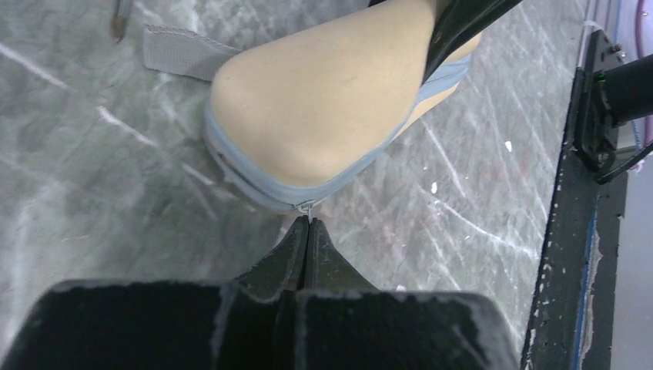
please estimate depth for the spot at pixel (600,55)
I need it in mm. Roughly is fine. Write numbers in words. four hundred eight millimetres
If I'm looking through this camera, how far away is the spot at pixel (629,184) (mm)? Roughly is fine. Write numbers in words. three hundred ninety-seven millimetres
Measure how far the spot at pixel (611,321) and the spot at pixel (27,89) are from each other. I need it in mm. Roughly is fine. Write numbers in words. four hundred seventy-one millimetres
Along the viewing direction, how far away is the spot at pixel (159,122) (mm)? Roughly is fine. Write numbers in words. one hundred fifty-four millimetres
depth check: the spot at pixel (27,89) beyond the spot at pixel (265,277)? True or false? true
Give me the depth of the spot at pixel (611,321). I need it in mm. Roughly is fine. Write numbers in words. three hundred nineteen millimetres
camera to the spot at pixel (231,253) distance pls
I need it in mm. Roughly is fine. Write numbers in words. one hundred sixty millimetres
